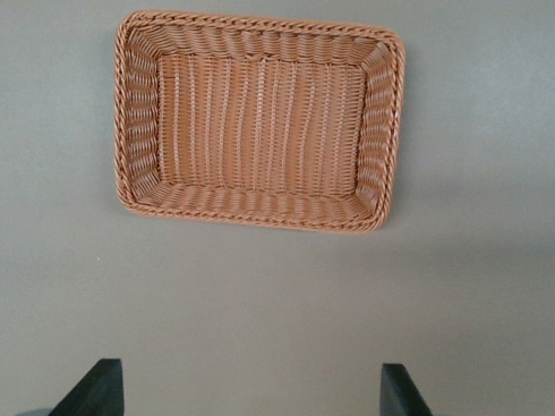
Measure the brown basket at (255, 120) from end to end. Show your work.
Physical size ≈ 34.4 cm
Opposite edges: (115, 111), (397, 131)
Size in pixels = √((397 − 115)² + (131 − 111)²) = 283 px
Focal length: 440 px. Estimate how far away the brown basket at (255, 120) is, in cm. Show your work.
Distance = focal length × physical size / size in pixels = 440 × 34.4 / 283 = 53.5 cm
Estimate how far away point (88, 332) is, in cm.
65.6
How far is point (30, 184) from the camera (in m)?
0.619
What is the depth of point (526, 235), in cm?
60.3
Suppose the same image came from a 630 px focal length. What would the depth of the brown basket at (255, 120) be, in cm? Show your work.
Distance = focal length × physical size / size in pixels = 630 × 34.4 / 283 = 76.6 cm
